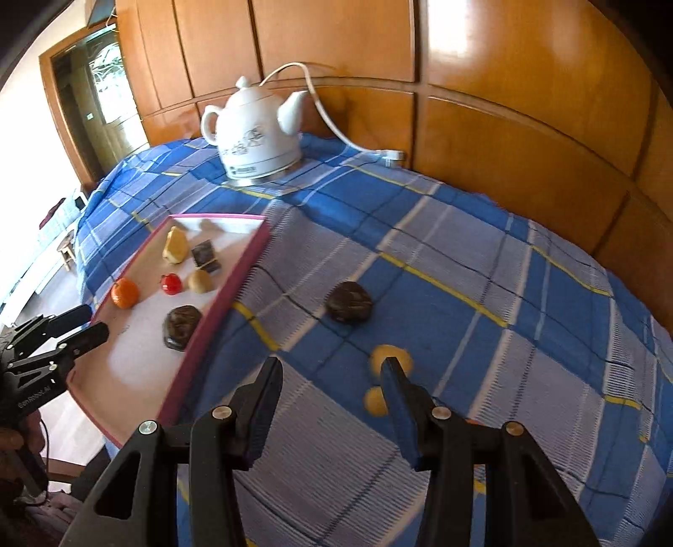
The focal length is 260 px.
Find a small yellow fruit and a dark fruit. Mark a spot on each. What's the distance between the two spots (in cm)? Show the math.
Small yellow fruit: at (376, 400), depth ≈ 18.2 cm
Dark fruit: at (348, 301), depth ≈ 23.0 cm
Difference in the image plane ≈ 7.6 cm
Depth difference = 23.0 - 18.2 = 4.8 cm
Distance = sqrt(difference in the image plane^2 + depth difference^2) = sqrt(7.6^2 + 4.8^2) = 9.0 cm
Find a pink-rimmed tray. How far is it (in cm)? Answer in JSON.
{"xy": [236, 286], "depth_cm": 25.2}
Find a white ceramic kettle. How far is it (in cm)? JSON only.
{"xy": [254, 132], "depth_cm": 34.1}
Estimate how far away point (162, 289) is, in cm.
28.0
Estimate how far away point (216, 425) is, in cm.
6.7
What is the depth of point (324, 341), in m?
0.232
